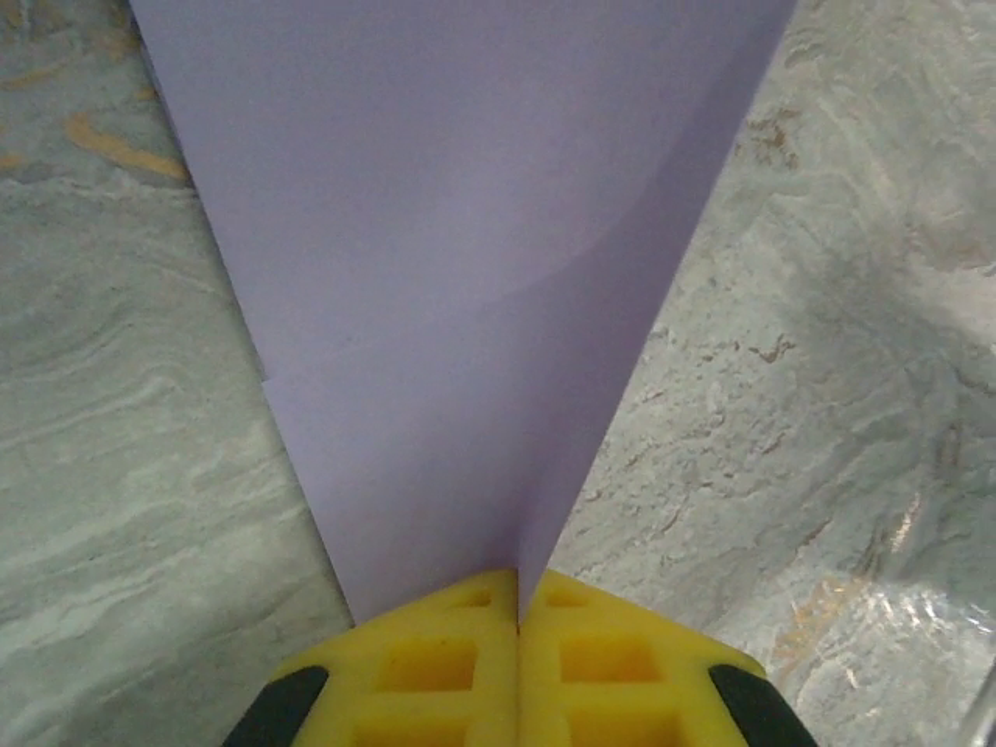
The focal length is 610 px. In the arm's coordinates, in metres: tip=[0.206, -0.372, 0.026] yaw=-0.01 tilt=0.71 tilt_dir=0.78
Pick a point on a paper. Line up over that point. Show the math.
Paper: at (455, 193)
Going straight down, the gripper lands at: (482, 586)
Offset right in the picture ≈ -0.007 m
Offset up in the picture ≈ 0.064 m
Picture right, in the arm's axes = (cos(yaw), sin(yaw)) = (cos(-0.01), sin(-0.01)) = (1.000, -0.010)
Picture up, in the arm's axes = (-sin(yaw), cos(yaw)) = (0.010, 1.000)
Move = offset right × picture right + offset up × picture up = -0.007 × (1.000, -0.010) + 0.064 × (0.010, 1.000) = (-0.006, 0.064) m
New position = tip + move = (0.206, -0.372) + (-0.006, 0.064) = (0.200, -0.308) m
Length of the move = √((-0.006)² + 0.064²) = 0.064 m
Lined up to begin with (within 0.02 m)? 0.064 ≥ 0.02, so no
